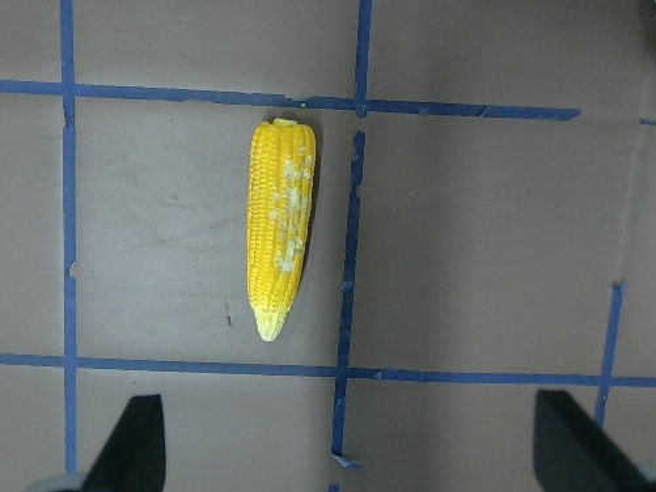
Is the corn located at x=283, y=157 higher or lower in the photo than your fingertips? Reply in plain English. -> The corn located at x=283, y=157 is higher in the photo.
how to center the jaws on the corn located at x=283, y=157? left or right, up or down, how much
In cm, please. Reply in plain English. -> The horizontal and vertical correction to target the corn is 2.5 cm left and 4.7 cm up.
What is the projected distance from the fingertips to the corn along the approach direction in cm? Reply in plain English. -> Looking down the gripper's axis, the fingertips are behind the corn by 30.9 cm.
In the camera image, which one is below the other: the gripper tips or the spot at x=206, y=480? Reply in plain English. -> The spot at x=206, y=480 appears below the gripper tips in the camera image.
